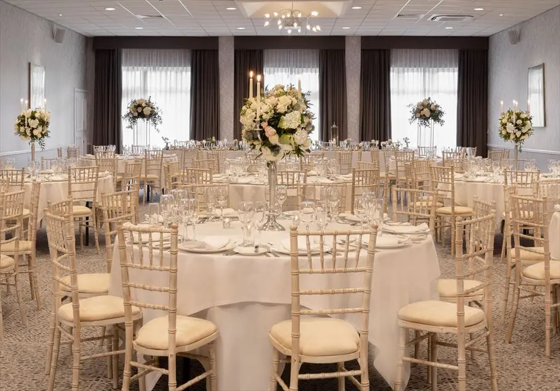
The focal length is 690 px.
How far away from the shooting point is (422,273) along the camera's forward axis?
4.09 meters

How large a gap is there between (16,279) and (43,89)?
1049cm

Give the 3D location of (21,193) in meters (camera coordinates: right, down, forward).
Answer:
(-2.13, -0.02, 5.68)

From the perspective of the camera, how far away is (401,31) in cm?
1714

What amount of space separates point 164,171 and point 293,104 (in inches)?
267

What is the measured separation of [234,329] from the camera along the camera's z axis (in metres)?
3.73

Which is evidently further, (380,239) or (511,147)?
(511,147)

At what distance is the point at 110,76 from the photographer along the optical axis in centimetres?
1861

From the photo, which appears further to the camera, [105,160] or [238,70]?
[238,70]

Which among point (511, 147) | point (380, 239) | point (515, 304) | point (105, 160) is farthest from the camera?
point (511, 147)

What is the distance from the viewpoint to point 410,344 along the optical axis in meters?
3.95

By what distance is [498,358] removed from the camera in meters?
4.84

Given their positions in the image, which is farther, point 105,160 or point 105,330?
point 105,160

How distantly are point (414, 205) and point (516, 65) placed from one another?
450 inches

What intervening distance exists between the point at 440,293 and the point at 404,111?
49.2 ft

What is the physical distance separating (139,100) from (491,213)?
43.9 ft

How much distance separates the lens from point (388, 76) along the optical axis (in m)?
18.5

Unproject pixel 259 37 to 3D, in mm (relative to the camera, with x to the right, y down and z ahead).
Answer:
(-548, -4194, 18266)

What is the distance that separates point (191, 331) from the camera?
3.53 meters

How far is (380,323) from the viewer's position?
3.82 m

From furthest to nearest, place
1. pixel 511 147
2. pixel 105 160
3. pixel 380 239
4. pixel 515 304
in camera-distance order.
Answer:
1. pixel 511 147
2. pixel 105 160
3. pixel 515 304
4. pixel 380 239

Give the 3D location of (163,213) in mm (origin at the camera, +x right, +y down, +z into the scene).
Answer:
(-748, 117, 4434)

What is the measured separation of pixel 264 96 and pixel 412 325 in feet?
6.00
